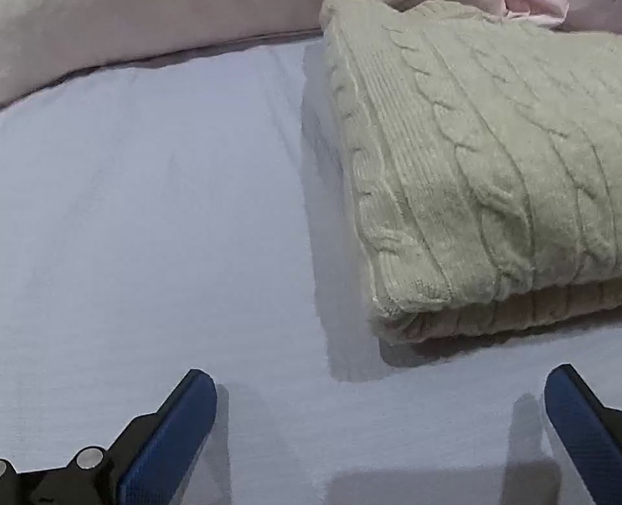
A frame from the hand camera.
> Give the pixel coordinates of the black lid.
no black lid in this image
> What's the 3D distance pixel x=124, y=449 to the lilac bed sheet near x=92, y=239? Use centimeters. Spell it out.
nine centimetres
